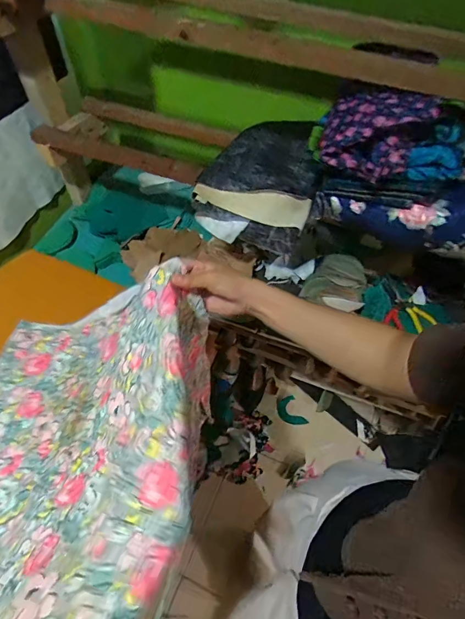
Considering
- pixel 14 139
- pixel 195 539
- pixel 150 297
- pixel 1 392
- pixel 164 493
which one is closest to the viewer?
pixel 164 493

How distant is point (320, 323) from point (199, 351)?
0.228 metres

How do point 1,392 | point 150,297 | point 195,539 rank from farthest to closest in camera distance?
point 195,539
point 1,392
point 150,297

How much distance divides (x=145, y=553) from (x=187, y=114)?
979mm

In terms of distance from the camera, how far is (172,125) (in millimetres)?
866

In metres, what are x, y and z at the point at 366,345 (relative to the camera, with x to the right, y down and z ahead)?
(0.152, 0.041, 0.432)

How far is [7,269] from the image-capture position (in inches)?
31.13

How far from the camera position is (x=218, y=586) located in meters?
1.050

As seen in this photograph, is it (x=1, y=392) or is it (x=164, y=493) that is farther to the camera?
(x=1, y=392)

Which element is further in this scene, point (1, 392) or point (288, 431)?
point (288, 431)

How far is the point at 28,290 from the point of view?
2.681ft

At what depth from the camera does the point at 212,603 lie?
102.2cm

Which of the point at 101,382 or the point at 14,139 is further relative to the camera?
the point at 14,139

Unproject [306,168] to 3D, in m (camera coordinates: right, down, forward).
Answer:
(0.128, -0.244, 0.653)

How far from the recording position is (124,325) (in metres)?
0.545

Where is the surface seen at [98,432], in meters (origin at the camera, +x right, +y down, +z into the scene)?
(-0.175, 0.161, 0.494)

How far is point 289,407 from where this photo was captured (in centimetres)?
130.7

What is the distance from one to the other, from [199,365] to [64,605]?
1.165 feet

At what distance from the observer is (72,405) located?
22.26 inches

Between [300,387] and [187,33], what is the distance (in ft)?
3.509

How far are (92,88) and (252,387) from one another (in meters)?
1.047

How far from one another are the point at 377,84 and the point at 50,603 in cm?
67.4

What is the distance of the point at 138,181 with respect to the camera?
1.019 metres
